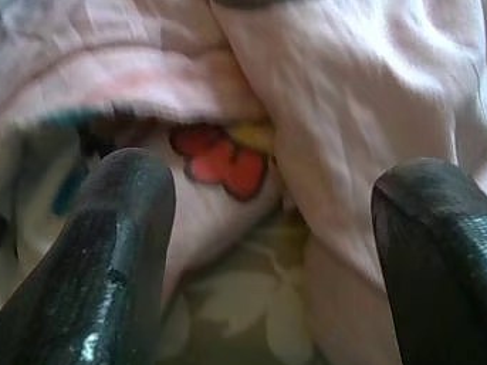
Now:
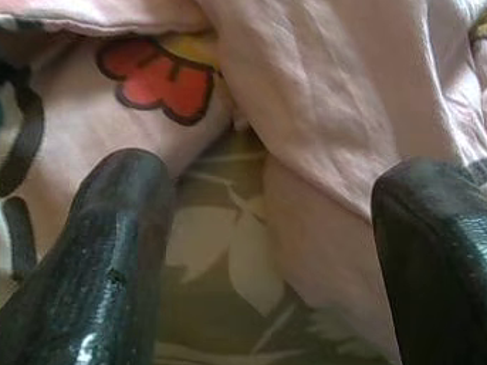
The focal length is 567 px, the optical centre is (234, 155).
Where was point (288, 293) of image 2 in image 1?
[316, 354]
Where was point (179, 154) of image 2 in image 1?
[234, 226]
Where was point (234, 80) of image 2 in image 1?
[287, 168]
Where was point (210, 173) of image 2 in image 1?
[258, 244]
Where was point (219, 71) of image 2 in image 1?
[273, 158]
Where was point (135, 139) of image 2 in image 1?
[199, 211]
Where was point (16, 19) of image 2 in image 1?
[113, 106]
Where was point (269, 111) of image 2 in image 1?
[314, 198]
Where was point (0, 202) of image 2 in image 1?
hidden
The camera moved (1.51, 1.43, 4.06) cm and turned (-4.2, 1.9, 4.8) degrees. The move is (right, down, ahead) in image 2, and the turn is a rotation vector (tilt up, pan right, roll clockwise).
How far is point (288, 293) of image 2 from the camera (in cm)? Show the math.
In image 1: (316, 354)
Lens distortion: small
Without the rotation = (316, 354) rotated by (4.2, -1.9, -4.8) degrees = (310, 301)
Shift in x = 310 − 288 = 22 px
Pixels from centre = 310 − 234 = 76 px
Depth = (focal length × move right − pixels from centre × move ahead) / shift = (567 × 1.51 − 76 × 4.06) / 22 = (856.17 − 308.56) / 22 = 547.61 / 22 = 24.9 cm
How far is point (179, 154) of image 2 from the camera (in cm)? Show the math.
In image 1: (234, 226)
Lens distortion: small
Without the rotation = (234, 226) rotated by (4.2, -1.9, -4.8) degrees = (219, 185)
Shift in x = 219 − 179 = 40 px
Pixels from centre = 219 − 234 = -15 px
Depth = (focal length × move right − pixels from centre × move ahead) / shift = (567 × 1.51 − (-15) × 4.06) / 40 = (856.17 − (-60.9)) / 40 = 917.07 / 40 = 22.9 cm
